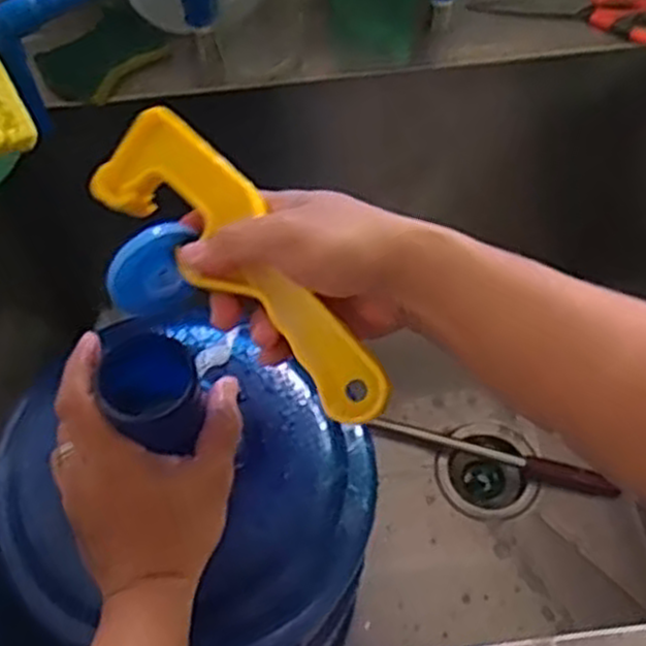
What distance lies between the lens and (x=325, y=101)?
1.25 metres

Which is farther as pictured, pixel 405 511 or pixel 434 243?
pixel 405 511

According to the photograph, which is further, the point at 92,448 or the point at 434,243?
the point at 92,448

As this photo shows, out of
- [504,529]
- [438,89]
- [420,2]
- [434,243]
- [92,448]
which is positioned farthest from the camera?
[438,89]

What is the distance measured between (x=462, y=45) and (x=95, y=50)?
0.32m

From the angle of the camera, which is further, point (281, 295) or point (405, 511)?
point (405, 511)

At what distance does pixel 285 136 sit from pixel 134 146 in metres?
0.88

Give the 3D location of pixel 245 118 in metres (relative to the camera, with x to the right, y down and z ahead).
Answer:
(-0.121, -0.318, 1.267)

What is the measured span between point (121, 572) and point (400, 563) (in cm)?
49.7

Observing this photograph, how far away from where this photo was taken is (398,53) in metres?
0.72

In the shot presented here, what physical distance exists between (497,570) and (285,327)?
1.839ft

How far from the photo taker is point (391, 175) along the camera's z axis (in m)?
1.31

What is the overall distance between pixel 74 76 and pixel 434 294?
1.496 feet

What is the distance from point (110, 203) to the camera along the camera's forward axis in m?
0.43

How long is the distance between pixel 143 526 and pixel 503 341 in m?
0.21

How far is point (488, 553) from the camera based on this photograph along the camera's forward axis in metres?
0.87

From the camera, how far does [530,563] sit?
2.841ft

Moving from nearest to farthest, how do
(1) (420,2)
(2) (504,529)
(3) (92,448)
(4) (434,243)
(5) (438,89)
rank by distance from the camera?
(4) (434,243), (3) (92,448), (1) (420,2), (2) (504,529), (5) (438,89)

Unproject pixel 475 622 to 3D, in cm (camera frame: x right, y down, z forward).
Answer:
(15.5, 30.5, 83.5)

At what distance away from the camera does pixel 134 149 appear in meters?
0.43

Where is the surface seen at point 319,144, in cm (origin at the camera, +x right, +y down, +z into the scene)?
(-0.6, -28.1, 129.0)

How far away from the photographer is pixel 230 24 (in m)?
0.65

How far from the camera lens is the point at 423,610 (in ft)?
2.78
